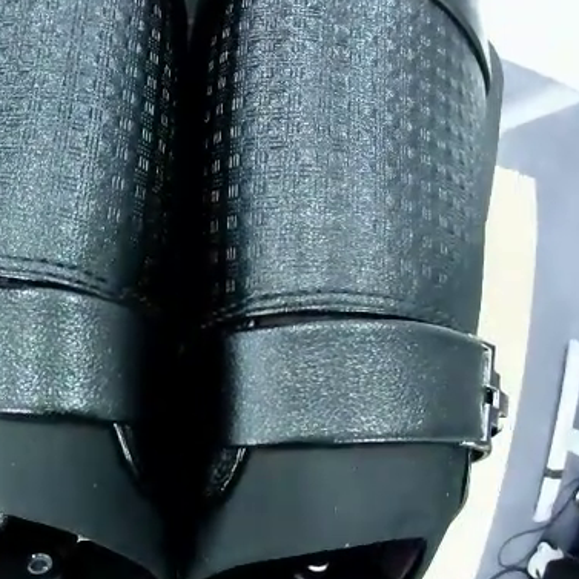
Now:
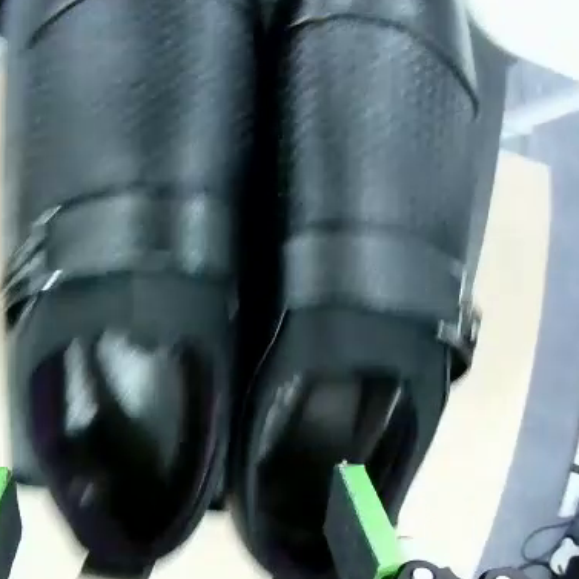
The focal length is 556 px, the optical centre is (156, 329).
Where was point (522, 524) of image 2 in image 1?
[498, 532]
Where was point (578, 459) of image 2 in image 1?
[551, 464]
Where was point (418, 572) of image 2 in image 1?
on the gripper
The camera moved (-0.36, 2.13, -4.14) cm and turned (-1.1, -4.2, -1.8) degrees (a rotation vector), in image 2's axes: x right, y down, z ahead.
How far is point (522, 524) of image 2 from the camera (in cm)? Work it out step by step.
Same point in image 1: (498, 532)
Lens distortion: too large to triangulate
Estimated depth ≈ 121.6 cm
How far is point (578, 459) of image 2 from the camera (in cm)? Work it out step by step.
Same point in image 1: (551, 464)
Lens distortion: too large to triangulate
Estimated depth ≈ 116.2 cm
